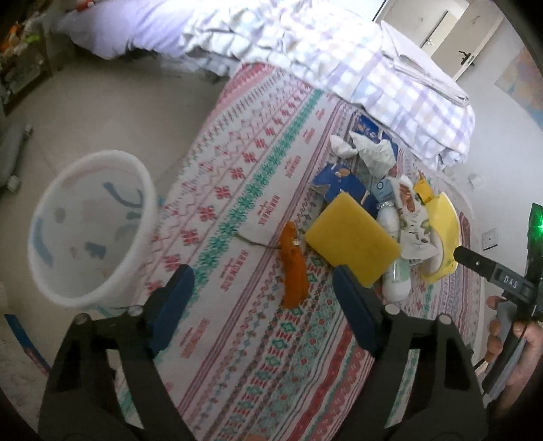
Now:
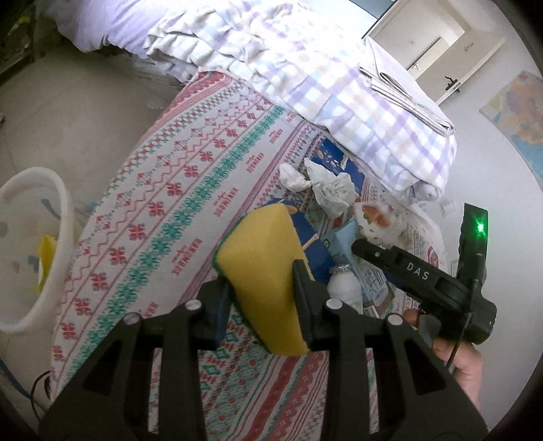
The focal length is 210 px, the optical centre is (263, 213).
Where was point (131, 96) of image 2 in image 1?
[164, 94]
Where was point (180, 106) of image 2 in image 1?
[236, 92]
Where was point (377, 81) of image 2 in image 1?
[398, 62]
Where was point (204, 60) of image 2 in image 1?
[244, 53]
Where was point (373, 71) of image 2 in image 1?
[393, 54]
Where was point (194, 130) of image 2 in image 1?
[254, 111]
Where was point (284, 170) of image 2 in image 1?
[335, 141]
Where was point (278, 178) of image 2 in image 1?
[330, 147]
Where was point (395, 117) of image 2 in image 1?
[418, 93]
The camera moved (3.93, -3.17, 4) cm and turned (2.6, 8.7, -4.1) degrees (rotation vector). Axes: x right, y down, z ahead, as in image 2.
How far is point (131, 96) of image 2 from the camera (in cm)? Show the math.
Match in image 1: (164, 94)
Lens distortion: too large to triangulate
Depth ≈ 56.7 cm
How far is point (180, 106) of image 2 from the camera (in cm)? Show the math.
Match in image 1: (236, 92)
Lens distortion: too large to triangulate
Depth ≈ 23.5 cm
